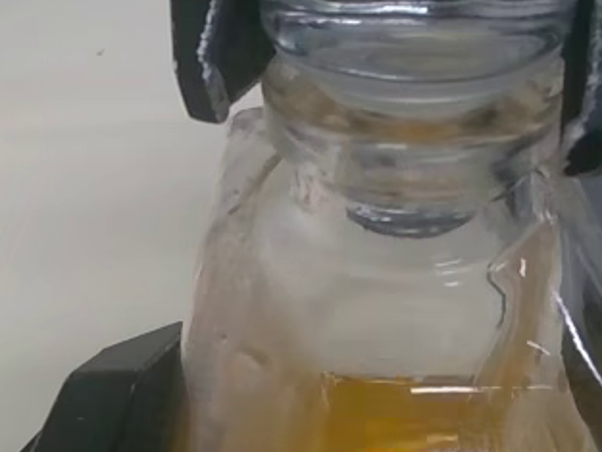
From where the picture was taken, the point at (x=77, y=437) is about 6.9cm away.
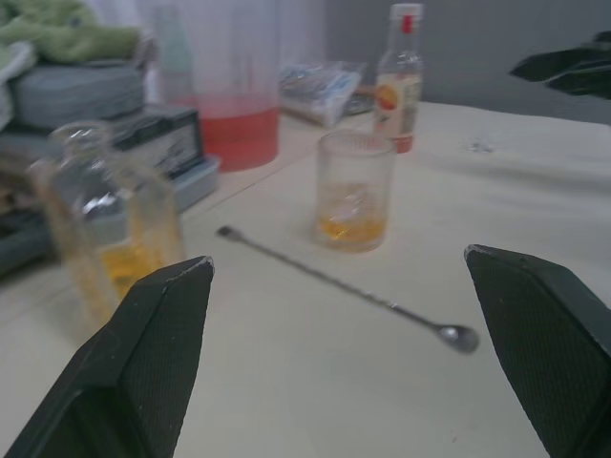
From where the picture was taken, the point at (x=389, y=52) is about 51.9cm away.
